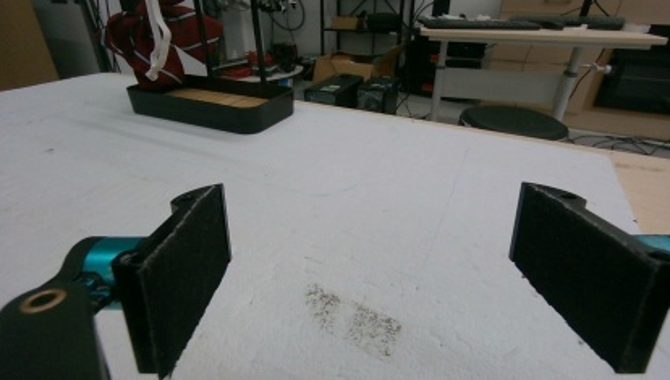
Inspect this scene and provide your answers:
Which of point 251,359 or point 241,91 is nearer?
point 251,359

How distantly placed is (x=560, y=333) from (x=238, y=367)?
0.15 meters

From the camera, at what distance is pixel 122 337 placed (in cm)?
16.3

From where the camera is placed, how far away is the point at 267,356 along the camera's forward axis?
15.4 cm

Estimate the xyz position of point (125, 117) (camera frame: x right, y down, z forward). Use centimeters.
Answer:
(-26.0, -9.0, 43.1)

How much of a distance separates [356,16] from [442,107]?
1004 millimetres

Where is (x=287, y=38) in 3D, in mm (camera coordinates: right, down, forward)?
(-432, -1379, 3171)

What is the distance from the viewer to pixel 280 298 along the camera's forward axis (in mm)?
183

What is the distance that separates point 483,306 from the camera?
179 mm

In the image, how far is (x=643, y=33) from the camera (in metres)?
1.28

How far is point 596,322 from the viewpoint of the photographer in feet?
0.24

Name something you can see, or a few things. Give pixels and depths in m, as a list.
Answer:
- strap [161, 33]: 0.395 m

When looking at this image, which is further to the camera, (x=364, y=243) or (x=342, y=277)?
(x=364, y=243)

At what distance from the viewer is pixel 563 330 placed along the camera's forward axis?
0.17 meters

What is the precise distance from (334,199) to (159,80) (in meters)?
0.35

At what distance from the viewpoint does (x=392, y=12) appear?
2787mm

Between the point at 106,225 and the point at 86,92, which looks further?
the point at 86,92

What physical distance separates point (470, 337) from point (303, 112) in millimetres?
344
